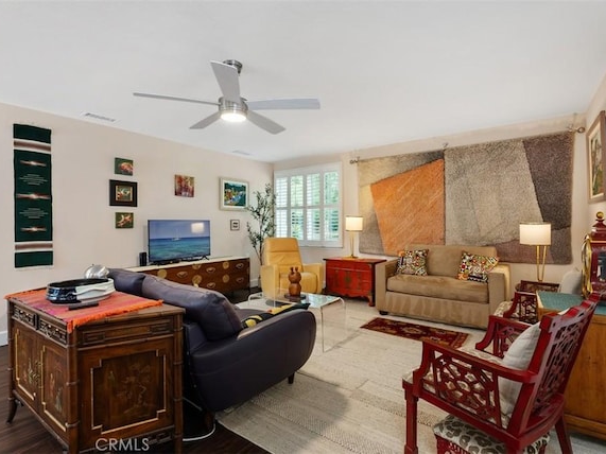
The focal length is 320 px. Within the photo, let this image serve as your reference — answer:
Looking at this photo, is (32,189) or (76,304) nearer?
(76,304)

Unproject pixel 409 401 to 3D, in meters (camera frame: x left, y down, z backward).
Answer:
(-0.56, 0.91, -1.68)

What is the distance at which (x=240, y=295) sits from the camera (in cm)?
574

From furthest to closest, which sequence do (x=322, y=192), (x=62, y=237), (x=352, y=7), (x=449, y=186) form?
(x=322, y=192), (x=449, y=186), (x=62, y=237), (x=352, y=7)

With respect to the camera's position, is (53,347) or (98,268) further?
(98,268)

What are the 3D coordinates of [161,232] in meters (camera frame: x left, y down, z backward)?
(2.10, 0.09, -4.85)

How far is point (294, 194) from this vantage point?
659 cm

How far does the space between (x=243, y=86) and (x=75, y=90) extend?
1.65 m

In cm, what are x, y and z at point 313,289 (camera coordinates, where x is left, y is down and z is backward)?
(-17, 95, -492)

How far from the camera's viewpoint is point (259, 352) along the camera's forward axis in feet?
6.62

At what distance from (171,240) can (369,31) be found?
158 inches

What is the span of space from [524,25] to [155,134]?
4503 millimetres

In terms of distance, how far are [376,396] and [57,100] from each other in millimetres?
4184

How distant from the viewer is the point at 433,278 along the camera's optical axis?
14.0ft

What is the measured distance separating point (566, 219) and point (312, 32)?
3861mm

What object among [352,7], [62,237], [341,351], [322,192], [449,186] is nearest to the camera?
[352,7]

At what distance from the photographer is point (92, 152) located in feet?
13.9

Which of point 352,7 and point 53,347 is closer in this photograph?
point 53,347

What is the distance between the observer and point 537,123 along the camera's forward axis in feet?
13.5

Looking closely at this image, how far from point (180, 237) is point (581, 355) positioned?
190 inches

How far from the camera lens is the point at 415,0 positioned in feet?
6.21

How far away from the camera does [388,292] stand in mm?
4443

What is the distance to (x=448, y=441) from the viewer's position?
1533 millimetres
